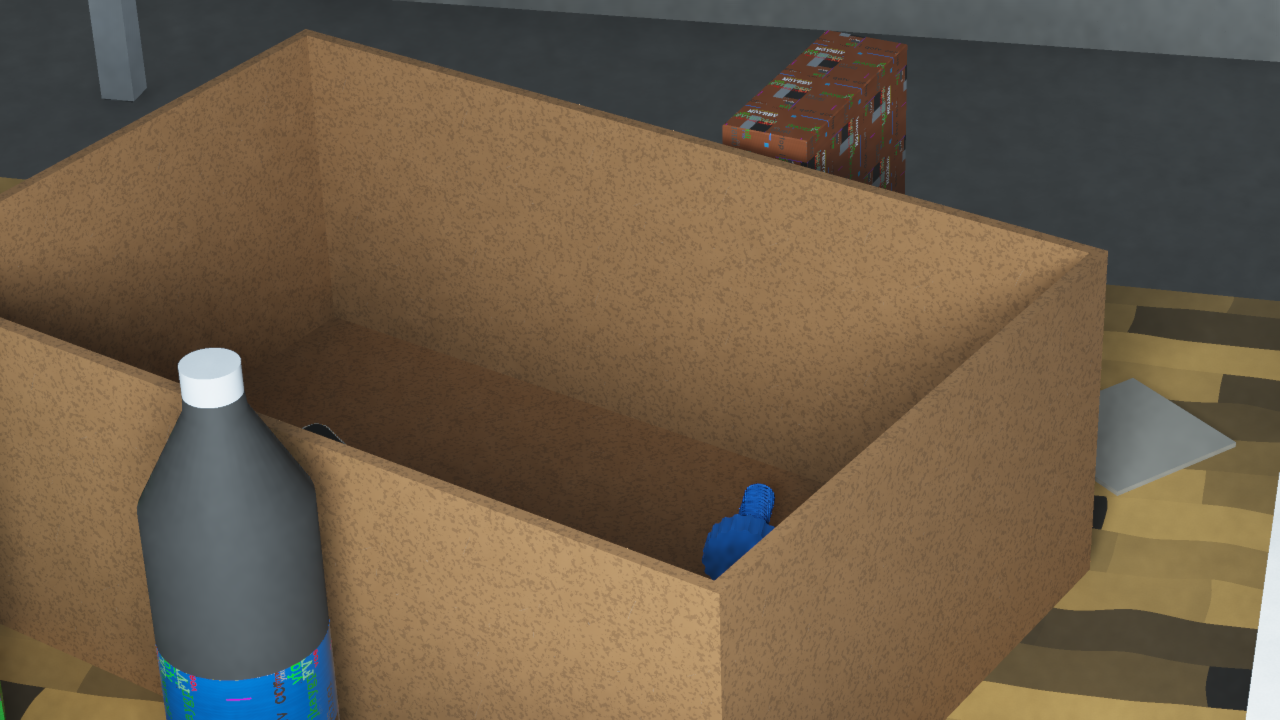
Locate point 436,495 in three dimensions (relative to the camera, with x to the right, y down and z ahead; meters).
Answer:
(-0.102, 0.068, 1.459)

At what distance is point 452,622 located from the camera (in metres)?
1.50

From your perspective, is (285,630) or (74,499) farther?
(74,499)

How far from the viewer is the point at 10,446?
5.442ft

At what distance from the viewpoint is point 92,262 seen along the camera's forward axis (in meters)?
1.83

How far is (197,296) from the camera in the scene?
1923mm

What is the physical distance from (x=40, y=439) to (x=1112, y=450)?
2.244 feet

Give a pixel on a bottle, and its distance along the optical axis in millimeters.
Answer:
(234,561), 1397 millimeters

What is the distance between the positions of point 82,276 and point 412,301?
0.857 ft

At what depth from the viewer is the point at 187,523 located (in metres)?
1.40

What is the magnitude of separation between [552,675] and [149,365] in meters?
0.54

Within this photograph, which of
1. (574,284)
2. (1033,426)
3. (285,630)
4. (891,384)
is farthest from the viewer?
(574,284)

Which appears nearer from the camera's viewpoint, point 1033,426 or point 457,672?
point 457,672

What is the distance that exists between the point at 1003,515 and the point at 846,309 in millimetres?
202

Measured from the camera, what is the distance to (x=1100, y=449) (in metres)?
1.87

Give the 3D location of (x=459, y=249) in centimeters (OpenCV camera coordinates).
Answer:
(-12.1, -7.4, 194.8)

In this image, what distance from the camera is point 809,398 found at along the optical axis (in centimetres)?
182.2

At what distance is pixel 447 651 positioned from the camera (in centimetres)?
150.9
